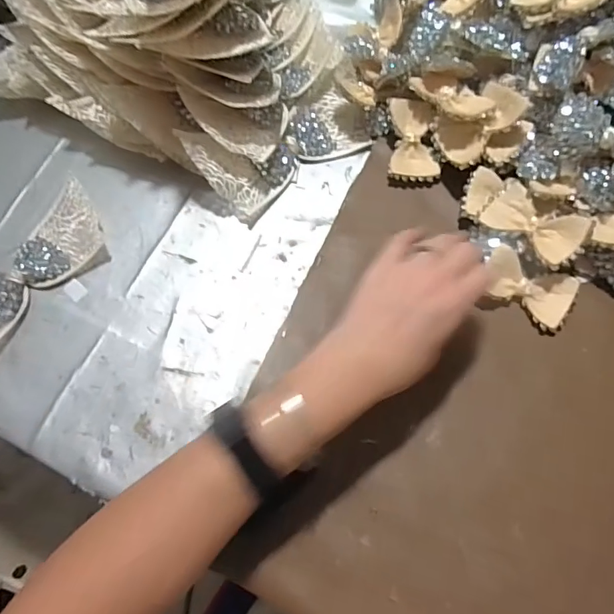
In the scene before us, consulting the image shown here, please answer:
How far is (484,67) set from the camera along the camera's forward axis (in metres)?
0.476

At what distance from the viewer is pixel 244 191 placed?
46.5 centimetres

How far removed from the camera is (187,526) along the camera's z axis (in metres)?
0.263

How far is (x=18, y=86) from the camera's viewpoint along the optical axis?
1.612 feet

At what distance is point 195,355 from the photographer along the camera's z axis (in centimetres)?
41.5

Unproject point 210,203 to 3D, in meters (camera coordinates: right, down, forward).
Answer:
(-0.101, -0.108, 0.484)

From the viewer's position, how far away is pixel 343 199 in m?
0.472

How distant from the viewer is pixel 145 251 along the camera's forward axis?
1.502 feet

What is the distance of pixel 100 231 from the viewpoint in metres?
0.461

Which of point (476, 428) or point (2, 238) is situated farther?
point (2, 238)

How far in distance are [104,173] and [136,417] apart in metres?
0.266

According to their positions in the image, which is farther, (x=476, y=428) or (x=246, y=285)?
(x=246, y=285)

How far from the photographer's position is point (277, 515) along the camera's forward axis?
1.154 feet

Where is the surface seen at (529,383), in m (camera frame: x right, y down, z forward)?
(0.188, 0.065, 0.389)

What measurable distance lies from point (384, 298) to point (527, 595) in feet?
0.780

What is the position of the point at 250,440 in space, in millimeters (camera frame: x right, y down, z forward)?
(-34, 80, 277)

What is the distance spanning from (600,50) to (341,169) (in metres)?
0.247

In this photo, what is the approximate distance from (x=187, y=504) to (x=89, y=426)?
17.5 cm

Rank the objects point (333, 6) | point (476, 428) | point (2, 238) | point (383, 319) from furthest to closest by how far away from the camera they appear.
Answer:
point (333, 6) → point (2, 238) → point (476, 428) → point (383, 319)

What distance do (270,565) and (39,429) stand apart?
22.6 centimetres

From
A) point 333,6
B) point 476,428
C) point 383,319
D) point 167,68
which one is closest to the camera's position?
point 383,319

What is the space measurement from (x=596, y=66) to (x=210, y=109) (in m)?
0.352

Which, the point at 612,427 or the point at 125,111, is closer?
the point at 612,427
